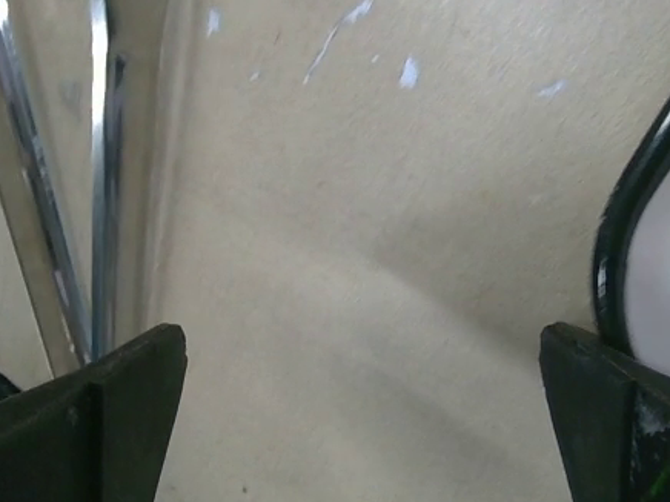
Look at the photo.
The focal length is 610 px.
| lens-to-pixel (x=240, y=355) distance (cm) | 22.4 |
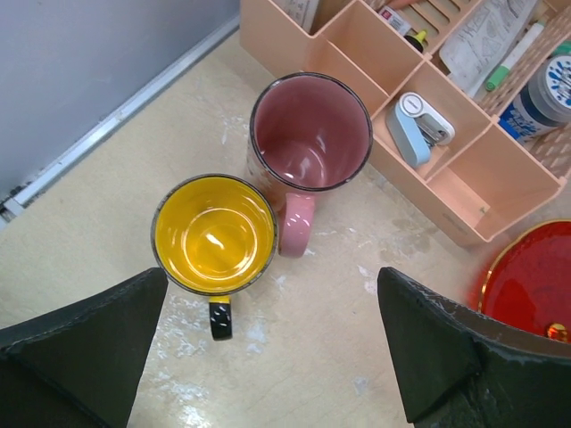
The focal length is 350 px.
| lens-to-pixel (x=316, y=92) distance (cm) | 25.7 |
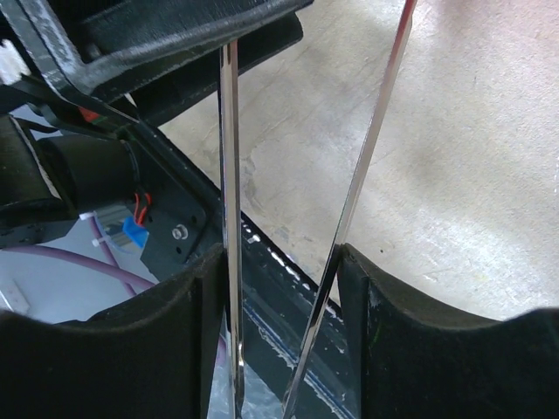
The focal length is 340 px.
| lens-to-pixel (x=255, y=355) distance (cm) | 29.1 |
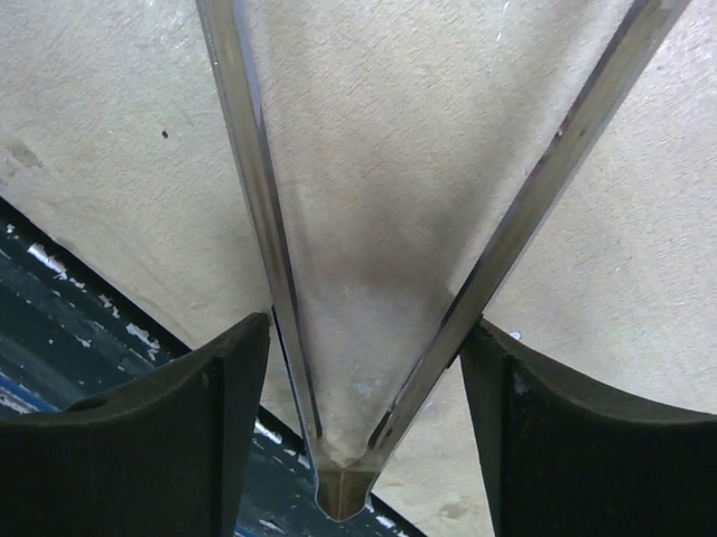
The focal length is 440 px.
| lens-to-pixel (x=95, y=167) distance (cm) | 12.7 |
